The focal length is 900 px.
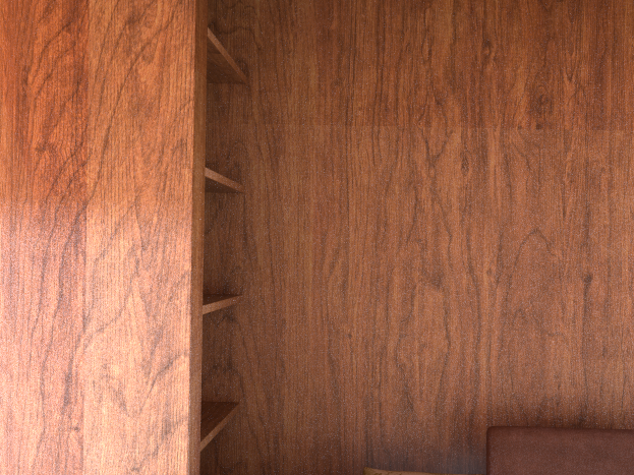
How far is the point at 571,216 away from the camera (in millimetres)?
3082

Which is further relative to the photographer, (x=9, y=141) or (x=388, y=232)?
(x=388, y=232)

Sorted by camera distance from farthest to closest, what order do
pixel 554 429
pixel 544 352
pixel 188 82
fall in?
pixel 544 352, pixel 554 429, pixel 188 82

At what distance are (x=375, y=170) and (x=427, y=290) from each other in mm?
455

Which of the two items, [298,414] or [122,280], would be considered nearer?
[122,280]

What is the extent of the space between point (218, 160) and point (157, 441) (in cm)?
117

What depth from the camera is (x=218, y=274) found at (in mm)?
3170

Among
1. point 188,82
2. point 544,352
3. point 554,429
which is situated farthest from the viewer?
point 544,352

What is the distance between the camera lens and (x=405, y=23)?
10.3 feet

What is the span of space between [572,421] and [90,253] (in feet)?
5.71

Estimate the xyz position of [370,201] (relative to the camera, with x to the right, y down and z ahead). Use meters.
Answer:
(0.19, -0.12, 3.13)

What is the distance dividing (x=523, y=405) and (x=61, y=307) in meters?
1.61

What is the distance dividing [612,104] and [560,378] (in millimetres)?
960

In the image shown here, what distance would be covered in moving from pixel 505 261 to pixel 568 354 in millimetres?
388

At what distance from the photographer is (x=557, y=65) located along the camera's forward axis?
310cm

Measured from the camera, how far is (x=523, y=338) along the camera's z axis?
3.09 metres

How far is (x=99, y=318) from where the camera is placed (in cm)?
234

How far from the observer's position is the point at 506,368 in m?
3.09

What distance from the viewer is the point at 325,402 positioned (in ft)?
10.3

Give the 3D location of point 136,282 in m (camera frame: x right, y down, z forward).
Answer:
(-0.46, 0.12, 2.34)

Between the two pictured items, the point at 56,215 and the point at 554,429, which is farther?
the point at 554,429

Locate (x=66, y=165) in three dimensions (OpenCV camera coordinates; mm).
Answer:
(-642, -184, 2356)

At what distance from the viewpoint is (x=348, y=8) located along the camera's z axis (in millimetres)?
3155
